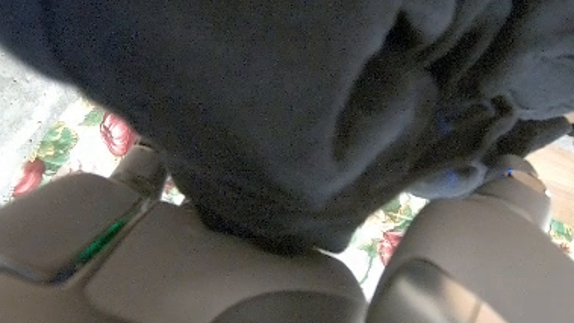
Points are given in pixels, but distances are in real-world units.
point-to-point distance the spot at pixel (21,150)–the spot at pixel (227,208):
52.2 centimeters
dist the spot at pixel (539,38) to the spot at pixel (123,152):
49.9 centimeters
the spot at pixel (114,134) ↔ the spot at pixel (0,84) distance:
13.0 centimeters
depth to the spot at pixel (84,135):
47.3 centimeters
